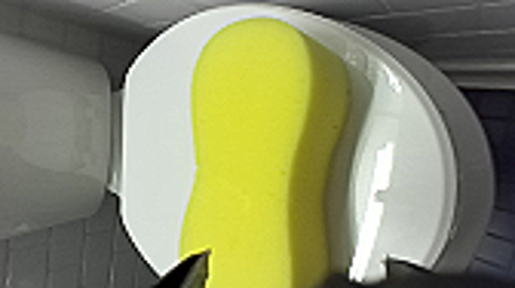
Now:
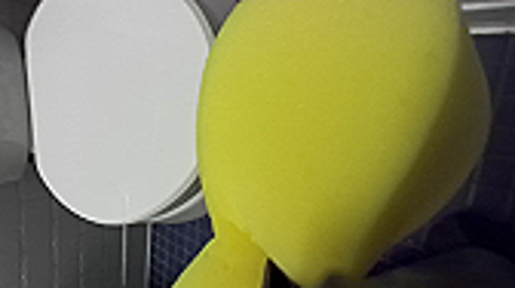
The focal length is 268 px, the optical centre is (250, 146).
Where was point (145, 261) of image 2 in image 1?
out of view
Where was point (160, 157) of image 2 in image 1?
hidden
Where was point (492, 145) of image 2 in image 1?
out of view
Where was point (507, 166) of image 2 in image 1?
out of view
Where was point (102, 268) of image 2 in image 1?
out of view
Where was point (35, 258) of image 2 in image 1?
out of view
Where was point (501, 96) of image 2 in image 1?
out of view
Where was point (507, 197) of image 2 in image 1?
out of view
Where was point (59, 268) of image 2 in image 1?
out of view
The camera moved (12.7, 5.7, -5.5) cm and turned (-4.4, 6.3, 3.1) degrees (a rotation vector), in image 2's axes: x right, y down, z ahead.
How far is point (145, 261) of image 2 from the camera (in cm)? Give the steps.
In image 1: out of view, so can't triangulate
Estimated depth ≈ 111.4 cm
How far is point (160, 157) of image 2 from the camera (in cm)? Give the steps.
In image 1: hidden, so can't triangulate
Estimated depth ≈ 29.8 cm
